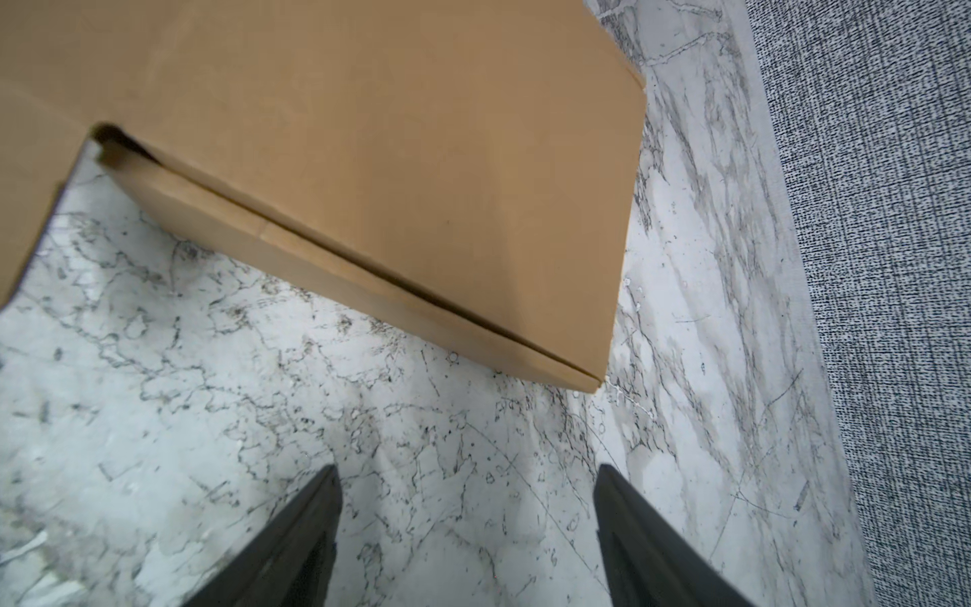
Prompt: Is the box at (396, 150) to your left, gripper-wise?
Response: yes

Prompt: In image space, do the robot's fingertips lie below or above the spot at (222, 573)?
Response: above

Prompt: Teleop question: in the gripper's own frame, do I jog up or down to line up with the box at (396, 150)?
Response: up

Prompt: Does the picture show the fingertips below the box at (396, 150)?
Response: yes

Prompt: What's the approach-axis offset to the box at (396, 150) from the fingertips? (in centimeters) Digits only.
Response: 4.1

